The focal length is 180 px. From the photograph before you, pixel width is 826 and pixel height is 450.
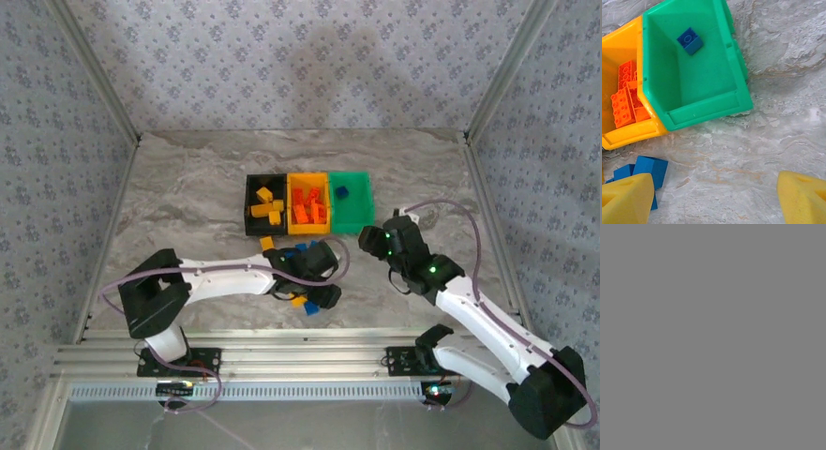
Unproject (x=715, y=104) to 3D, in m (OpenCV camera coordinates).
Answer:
(0.002, -0.009, 0.222)

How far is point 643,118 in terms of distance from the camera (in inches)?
10.18

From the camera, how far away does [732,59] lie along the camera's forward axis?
0.619 ft

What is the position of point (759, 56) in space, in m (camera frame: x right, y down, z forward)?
(0.066, -0.081, 0.265)

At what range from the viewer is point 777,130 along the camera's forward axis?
0.736 feet

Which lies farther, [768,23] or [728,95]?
[768,23]

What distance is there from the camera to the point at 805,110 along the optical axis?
21.8 cm

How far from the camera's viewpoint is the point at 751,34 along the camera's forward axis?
281 millimetres

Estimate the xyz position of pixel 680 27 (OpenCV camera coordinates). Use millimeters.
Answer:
(-56, -139, 298)

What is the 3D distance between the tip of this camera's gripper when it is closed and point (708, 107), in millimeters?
138

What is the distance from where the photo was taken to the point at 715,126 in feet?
0.851

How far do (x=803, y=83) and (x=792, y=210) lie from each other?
188mm

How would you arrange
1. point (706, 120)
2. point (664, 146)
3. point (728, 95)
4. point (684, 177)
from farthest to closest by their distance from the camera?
point (664, 146) > point (684, 177) > point (706, 120) > point (728, 95)

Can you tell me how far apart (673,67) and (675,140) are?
0.117 m

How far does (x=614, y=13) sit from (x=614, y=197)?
0.543 metres

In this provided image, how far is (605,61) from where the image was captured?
32.4 centimetres

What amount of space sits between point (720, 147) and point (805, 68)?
0.151 metres

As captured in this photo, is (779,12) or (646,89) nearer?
(646,89)

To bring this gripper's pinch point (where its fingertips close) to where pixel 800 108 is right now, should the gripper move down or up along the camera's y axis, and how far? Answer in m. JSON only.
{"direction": "up", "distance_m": 0.040}

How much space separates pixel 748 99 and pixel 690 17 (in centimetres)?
17.1

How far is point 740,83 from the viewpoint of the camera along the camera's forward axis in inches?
7.93

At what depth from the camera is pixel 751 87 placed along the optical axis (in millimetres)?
256

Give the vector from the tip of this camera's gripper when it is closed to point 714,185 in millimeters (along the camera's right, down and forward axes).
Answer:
(0, 60, 142)

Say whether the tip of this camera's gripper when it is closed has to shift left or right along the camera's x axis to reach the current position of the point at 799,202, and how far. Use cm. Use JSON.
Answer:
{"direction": "right", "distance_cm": 3.3}

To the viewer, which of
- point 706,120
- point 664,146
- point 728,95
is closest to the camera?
point 728,95

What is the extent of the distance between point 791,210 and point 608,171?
0.328 meters
